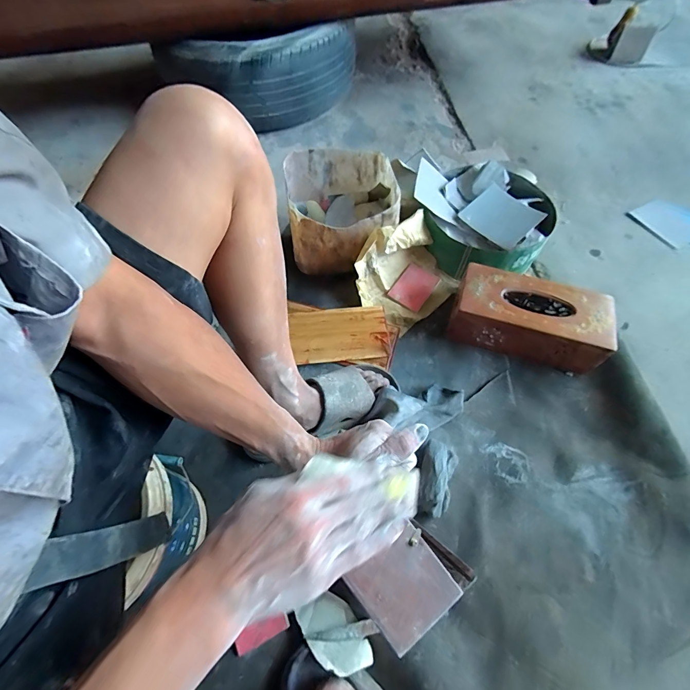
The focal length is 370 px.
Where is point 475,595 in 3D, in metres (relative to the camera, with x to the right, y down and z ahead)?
(0.182, 0.350, 0.511)

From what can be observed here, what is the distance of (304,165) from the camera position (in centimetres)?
74.5

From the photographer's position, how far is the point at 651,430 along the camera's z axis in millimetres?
599

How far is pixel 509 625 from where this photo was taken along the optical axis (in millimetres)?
490

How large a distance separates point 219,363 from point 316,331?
385mm

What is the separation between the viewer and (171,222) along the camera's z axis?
0.342 meters

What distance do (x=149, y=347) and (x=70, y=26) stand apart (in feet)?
4.263

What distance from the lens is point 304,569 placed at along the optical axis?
0.866 ft

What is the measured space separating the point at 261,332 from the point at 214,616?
0.307 m

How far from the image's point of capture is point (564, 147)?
1008mm

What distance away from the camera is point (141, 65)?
3.978ft

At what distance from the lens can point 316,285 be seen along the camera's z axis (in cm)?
77.6

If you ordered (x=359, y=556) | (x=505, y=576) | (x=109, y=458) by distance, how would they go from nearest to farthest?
(x=359, y=556), (x=109, y=458), (x=505, y=576)

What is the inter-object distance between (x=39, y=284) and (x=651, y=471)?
2.592ft

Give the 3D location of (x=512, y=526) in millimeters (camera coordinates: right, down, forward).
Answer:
(252, 273, 549)

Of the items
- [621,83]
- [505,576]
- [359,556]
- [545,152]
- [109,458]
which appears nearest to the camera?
[359,556]

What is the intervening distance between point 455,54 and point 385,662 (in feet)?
5.745

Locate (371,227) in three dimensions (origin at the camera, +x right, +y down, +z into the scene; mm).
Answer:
(49, -215, 666)

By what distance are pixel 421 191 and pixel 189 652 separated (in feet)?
2.645

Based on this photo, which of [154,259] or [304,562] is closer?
[304,562]

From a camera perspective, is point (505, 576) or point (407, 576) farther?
point (505, 576)

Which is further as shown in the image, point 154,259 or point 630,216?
point 630,216

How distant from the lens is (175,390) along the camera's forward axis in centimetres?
31.3
